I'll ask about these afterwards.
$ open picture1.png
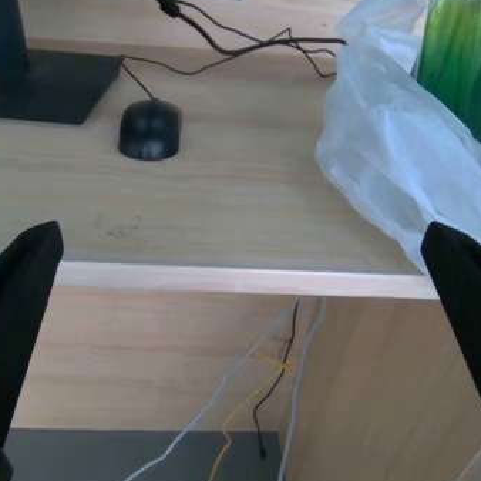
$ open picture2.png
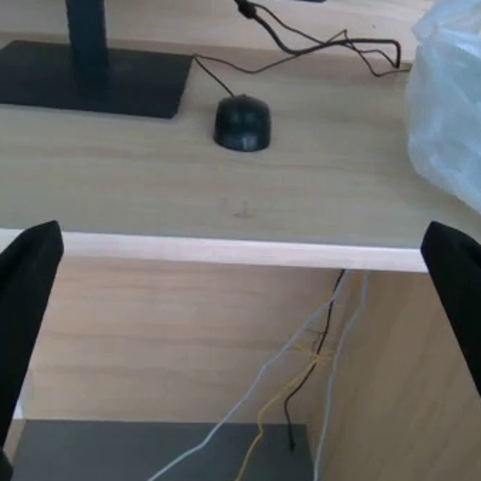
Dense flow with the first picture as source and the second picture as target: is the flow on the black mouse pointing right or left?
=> Right
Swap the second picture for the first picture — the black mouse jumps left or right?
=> Left
